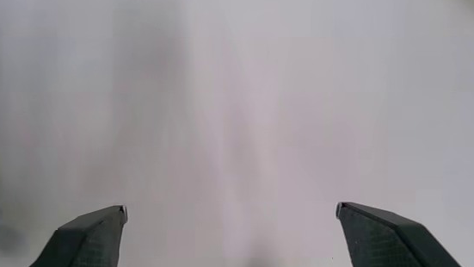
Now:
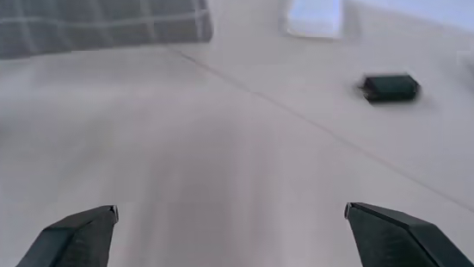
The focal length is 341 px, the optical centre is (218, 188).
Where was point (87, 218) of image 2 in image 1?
on the gripper
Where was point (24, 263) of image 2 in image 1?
on the gripper
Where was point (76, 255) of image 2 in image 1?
on the gripper
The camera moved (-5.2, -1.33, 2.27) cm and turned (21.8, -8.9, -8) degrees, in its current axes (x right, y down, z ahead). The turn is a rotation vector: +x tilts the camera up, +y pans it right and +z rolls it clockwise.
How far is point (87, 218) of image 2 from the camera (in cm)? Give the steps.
Same point in image 1: it moves with the camera, so can't triangulate
Depth by eye ≈ 8.5 cm
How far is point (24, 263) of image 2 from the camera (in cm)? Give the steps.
Same point in image 1: it moves with the camera, so can't triangulate
Depth by eye ≈ 6.5 cm
